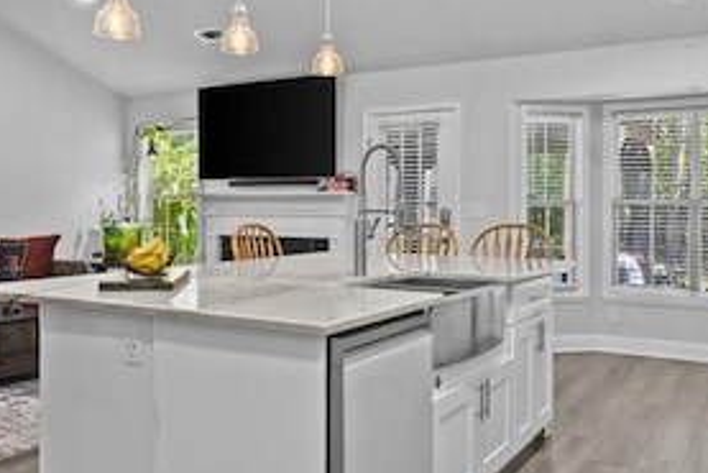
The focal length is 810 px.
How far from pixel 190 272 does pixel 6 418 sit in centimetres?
182

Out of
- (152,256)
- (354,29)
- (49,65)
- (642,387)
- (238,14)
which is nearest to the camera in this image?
(152,256)

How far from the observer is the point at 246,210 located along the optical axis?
744 cm

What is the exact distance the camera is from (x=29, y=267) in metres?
6.47

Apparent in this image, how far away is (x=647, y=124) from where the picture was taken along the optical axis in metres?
6.50

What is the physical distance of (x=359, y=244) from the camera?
3271mm

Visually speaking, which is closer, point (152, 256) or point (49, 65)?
point (152, 256)

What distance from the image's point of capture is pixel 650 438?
4.19 meters

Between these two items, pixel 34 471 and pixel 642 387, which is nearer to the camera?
pixel 34 471

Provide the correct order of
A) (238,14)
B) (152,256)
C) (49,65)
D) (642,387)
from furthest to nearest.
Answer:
1. (49,65)
2. (642,387)
3. (238,14)
4. (152,256)

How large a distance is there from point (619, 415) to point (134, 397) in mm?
3111

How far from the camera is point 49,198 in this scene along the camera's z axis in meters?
7.47

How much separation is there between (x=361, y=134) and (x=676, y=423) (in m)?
3.63

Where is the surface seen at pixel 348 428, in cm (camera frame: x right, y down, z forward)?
(-2, 50, 214)

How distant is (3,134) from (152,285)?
512cm

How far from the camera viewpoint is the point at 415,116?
6925 millimetres

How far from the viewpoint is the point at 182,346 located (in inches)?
90.3

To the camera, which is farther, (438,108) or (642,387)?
(438,108)

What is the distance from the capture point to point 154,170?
831cm

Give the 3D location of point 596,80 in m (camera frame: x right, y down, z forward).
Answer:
(1.81, -1.18, 6.18)

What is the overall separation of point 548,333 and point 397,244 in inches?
37.2

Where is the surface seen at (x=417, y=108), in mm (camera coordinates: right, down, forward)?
(522, -1090, 6846)

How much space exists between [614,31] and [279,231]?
322cm
